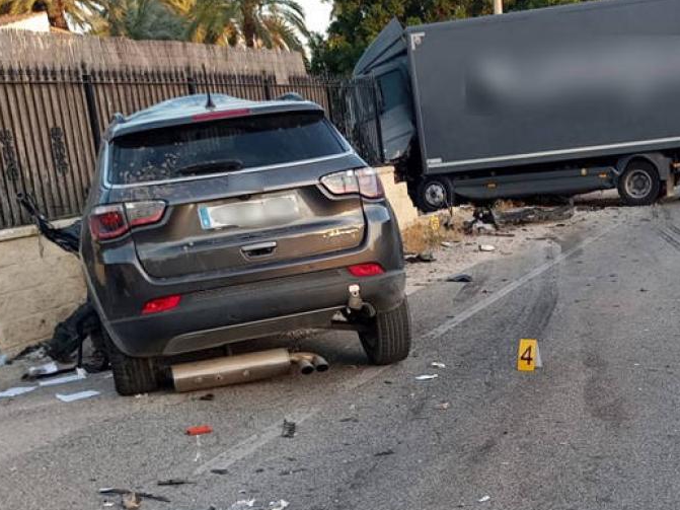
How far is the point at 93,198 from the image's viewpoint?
21.2ft

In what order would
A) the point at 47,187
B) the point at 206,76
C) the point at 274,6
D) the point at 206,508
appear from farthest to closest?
the point at 274,6
the point at 206,76
the point at 47,187
the point at 206,508

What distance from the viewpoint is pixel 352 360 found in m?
7.59

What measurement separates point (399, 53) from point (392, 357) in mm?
12338

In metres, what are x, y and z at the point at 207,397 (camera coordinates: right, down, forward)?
(-0.90, 0.97, 6.87)

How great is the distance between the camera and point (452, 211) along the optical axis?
61.4 feet

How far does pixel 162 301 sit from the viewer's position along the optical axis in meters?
6.20

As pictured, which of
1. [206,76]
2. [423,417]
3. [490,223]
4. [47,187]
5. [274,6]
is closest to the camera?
[423,417]

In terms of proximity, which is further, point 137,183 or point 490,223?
point 490,223

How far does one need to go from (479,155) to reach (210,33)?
23472 millimetres

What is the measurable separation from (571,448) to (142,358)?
314 cm

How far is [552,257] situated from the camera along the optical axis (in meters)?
12.8

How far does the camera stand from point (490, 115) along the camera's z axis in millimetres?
18060

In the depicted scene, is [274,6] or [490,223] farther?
[274,6]

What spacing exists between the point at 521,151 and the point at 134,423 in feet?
42.3

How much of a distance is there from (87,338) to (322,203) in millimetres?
3398

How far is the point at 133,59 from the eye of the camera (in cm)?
1665

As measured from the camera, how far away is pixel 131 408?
6.82 metres

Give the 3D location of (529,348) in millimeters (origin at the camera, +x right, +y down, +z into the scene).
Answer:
(1345, 661, 7041)

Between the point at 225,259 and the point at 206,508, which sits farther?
the point at 225,259

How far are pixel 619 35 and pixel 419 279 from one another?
789 cm

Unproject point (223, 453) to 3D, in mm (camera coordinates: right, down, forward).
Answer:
(-645, 1103, 5584)

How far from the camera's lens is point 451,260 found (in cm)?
1351
